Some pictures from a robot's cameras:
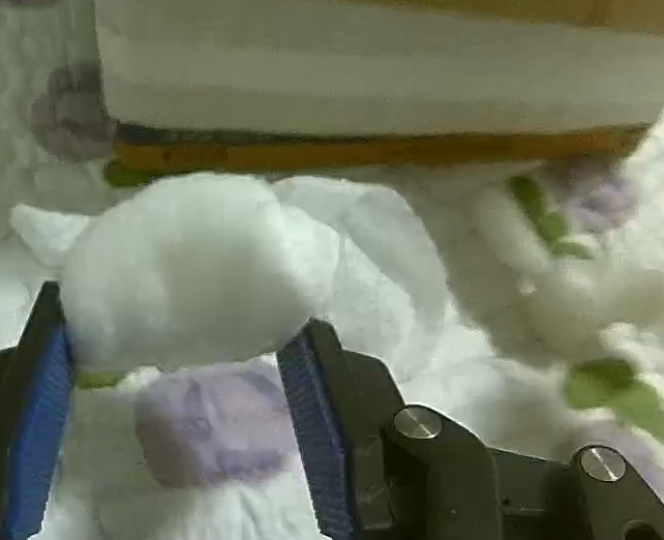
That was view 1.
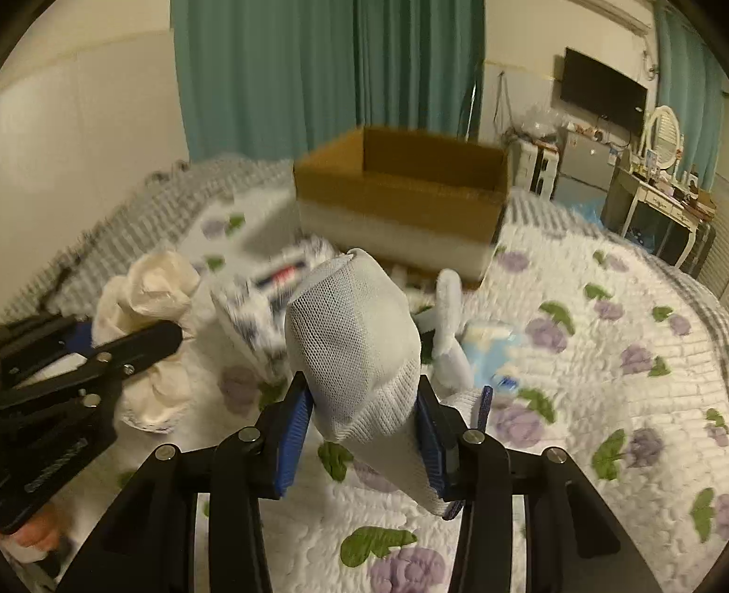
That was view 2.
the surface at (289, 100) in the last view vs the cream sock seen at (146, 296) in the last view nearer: The cream sock seen at (146, 296) in the last view.
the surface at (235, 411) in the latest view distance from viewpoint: 21.9 centimetres.
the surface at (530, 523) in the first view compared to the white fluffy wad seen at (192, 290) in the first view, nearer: The surface at (530, 523) in the first view.
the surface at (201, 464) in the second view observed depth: 5.8 centimetres.
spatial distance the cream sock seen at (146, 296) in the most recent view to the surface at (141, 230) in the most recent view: 35.4 centimetres.
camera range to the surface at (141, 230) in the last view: 35.0 centimetres.
